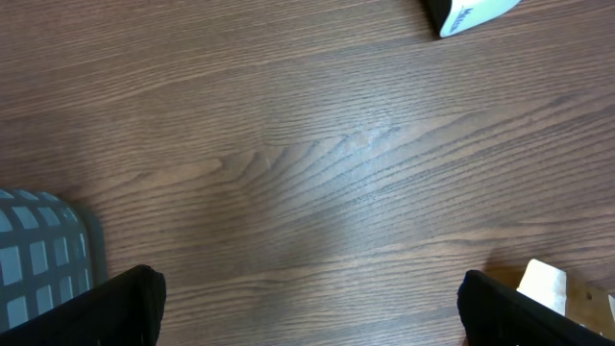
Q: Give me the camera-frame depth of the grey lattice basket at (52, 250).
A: around 9.1 inches
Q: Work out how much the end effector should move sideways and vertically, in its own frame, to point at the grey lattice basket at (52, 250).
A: left by 7.6 inches / down by 3.2 inches
